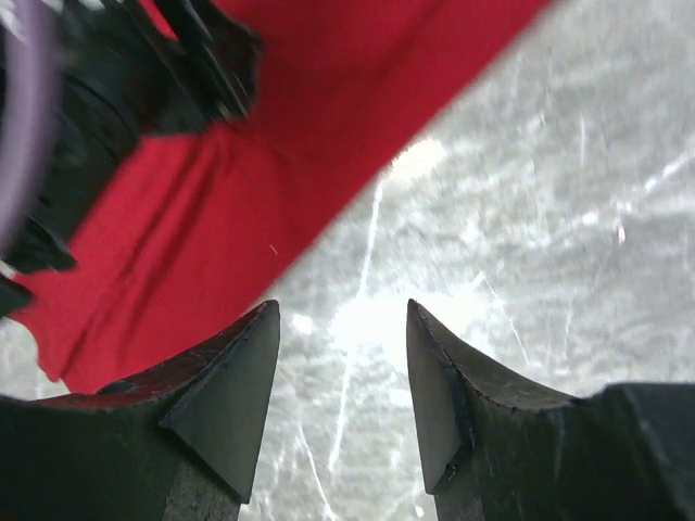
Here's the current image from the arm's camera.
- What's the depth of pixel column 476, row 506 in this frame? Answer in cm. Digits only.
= 7
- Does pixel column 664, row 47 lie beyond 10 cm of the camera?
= Yes.
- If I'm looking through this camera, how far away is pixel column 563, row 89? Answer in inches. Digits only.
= 10
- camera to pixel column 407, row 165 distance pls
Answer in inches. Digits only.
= 12
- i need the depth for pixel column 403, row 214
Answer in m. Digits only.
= 0.30
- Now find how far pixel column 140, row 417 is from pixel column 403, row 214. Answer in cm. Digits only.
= 26
